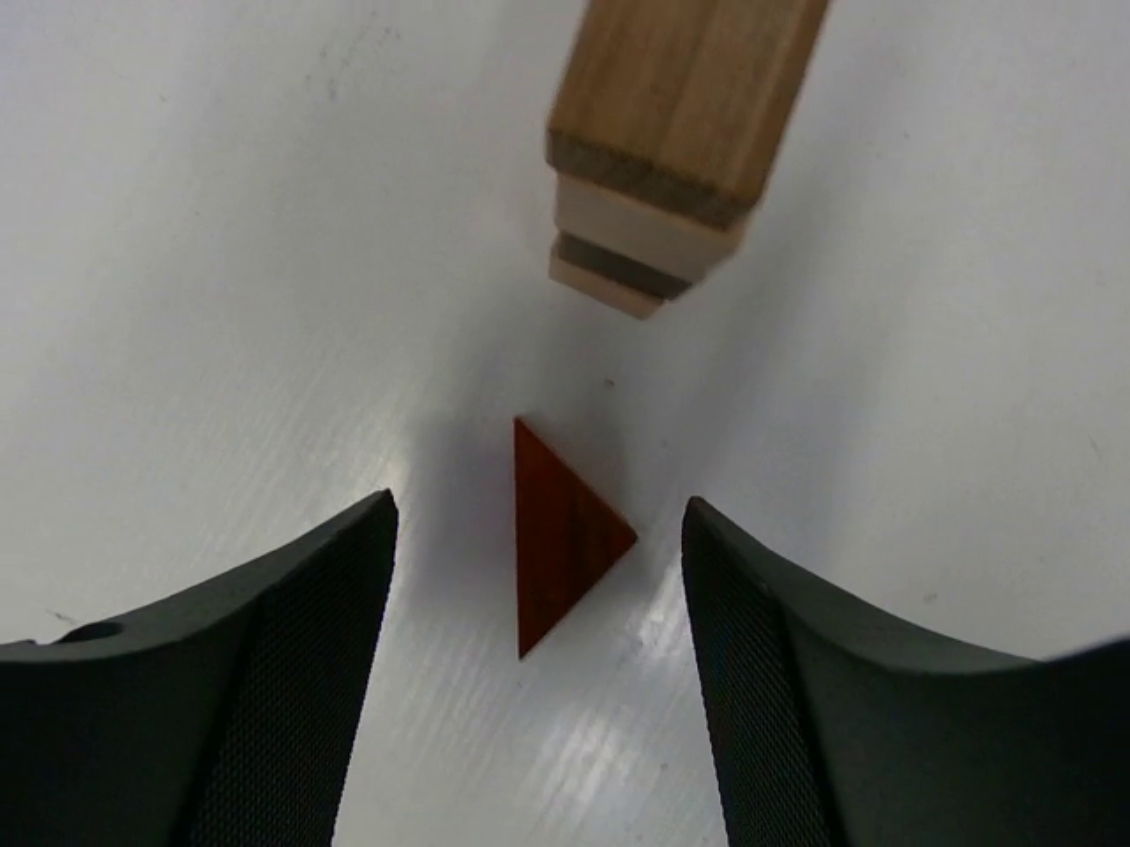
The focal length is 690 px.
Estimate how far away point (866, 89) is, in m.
0.19
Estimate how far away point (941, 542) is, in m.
0.20
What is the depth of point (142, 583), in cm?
19.1
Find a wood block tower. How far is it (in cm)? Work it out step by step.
Pixel: (680, 133)
Opposite edges: (555, 98), (771, 172)
Apparent size = sqrt((771 - 555)^2 + (172 - 98)^2) = 228 px
True size: about 3.0 cm
Distance = focal length * true size / apparent size = 690 * 3.0 / 228 = 9.1 cm
